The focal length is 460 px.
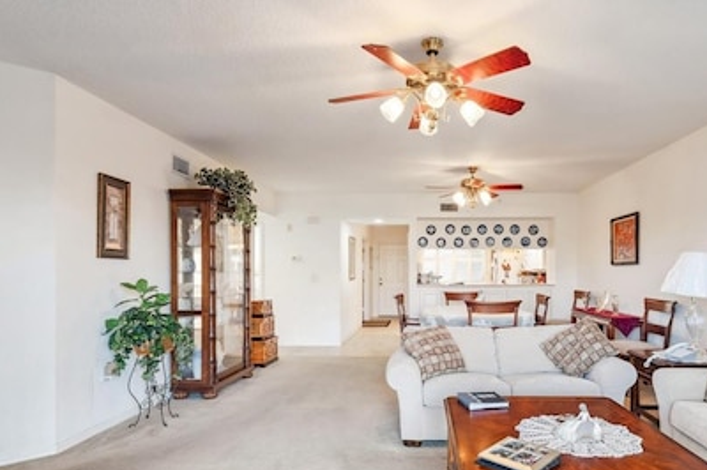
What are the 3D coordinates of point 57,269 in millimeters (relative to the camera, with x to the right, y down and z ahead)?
(-1917, 251, 3390)

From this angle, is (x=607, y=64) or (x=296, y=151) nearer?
(x=607, y=64)

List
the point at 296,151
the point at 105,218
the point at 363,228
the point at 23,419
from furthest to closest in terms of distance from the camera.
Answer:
the point at 363,228 → the point at 296,151 → the point at 105,218 → the point at 23,419

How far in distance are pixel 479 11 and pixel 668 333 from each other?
3302 millimetres

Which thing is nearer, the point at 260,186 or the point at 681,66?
the point at 681,66

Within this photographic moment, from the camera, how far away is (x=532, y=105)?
348 cm

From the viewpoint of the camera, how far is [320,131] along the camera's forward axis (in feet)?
14.3

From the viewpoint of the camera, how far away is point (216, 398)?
4.50 meters

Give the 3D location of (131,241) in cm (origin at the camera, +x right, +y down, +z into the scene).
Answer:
(-179, 8, 417)

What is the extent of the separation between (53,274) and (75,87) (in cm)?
130

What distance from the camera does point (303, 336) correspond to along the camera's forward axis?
7419mm

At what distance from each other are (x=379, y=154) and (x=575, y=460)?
3.88m

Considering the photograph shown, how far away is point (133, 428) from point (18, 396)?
0.81m

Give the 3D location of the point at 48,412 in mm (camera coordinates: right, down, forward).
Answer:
(-1973, 1189, 3295)

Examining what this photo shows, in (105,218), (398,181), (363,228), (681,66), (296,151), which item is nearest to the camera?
(681,66)

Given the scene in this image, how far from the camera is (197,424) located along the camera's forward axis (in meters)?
3.76

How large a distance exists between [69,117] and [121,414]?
7.40 ft

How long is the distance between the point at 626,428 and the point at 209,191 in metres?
3.99

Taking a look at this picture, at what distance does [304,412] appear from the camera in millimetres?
3956

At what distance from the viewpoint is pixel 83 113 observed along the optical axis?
3.70 meters

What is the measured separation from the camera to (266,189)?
714cm

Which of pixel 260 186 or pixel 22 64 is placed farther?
pixel 260 186

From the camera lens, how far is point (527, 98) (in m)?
3.34
